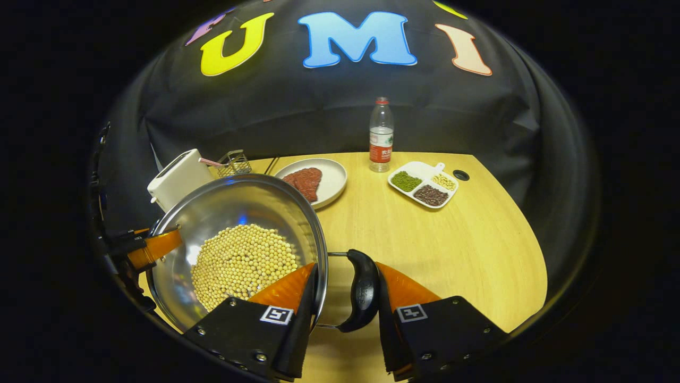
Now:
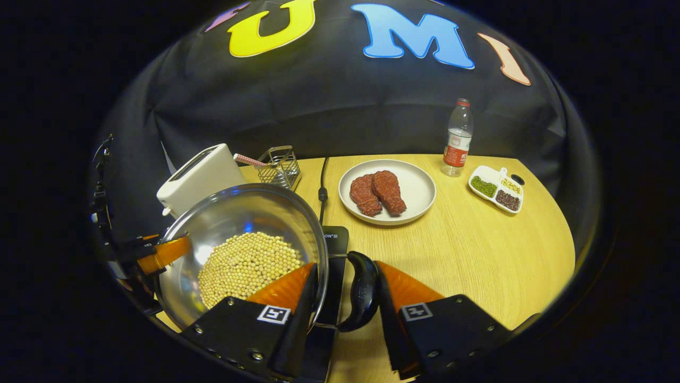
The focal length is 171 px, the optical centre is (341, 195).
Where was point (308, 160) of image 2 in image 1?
[259, 160]
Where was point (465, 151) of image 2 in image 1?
[386, 147]
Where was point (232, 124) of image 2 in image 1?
[203, 132]
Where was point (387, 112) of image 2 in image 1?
[323, 116]
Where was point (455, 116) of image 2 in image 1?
[374, 115]
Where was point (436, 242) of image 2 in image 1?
[333, 228]
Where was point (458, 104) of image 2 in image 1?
[377, 103]
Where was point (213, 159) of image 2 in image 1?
[187, 161]
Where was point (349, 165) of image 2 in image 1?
[287, 164]
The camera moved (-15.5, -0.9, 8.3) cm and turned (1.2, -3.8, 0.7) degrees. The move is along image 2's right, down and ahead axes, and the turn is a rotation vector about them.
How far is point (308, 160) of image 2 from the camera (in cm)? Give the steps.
Same point in image 1: (259, 160)
Lens distortion: too large to triangulate
Depth ~ 51.7 cm
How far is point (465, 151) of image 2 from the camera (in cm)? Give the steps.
Same point in image 1: (386, 147)
Lens distortion: too large to triangulate
Depth ~ 31.6 cm
